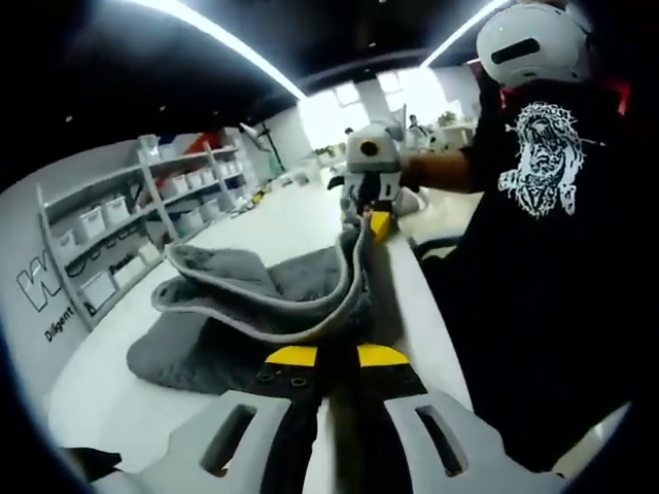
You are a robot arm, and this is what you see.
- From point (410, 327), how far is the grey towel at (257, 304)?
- about 0.10 m
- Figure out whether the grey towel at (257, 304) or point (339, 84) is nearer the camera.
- the grey towel at (257, 304)
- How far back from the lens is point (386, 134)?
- about 0.26 m
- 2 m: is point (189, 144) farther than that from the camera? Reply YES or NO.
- YES
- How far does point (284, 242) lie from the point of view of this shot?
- about 0.41 m
